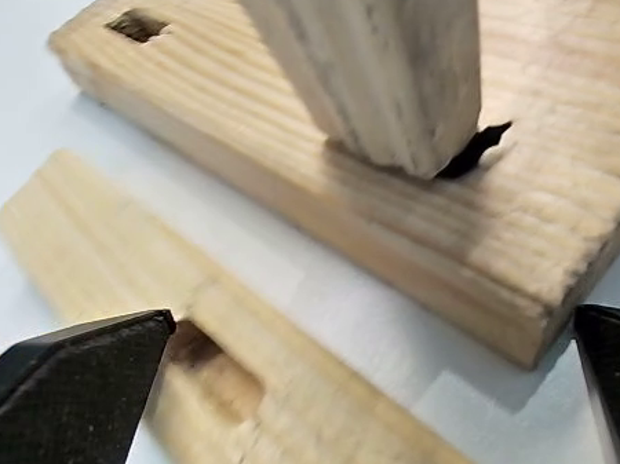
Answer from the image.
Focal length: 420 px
Estimate depth: the loose leg at (323, 459). Report lengths in cm.
Answer: 7.6 cm.
The spot at pixel (566, 90) or the spot at pixel (549, 302): which one is nearer the camera?
Answer: The spot at pixel (549, 302).
How far off is the spot at pixel (77, 190) from whoever took this picture (cm)?
Answer: 13.8 cm.
Is the camera more than 20 cm away from the spot at pixel (540, 103)? Write 1 for yes and 0 for no.
Answer: 0
Is it the case that the spot at pixel (234, 150) is closer to the camera than the spot at pixel (68, 457)? Write 1 for yes and 0 for no.
Answer: 0
Distance, the spot at pixel (540, 103) to the loose leg at (323, 459) (cm)?
Answer: 8.9 cm.
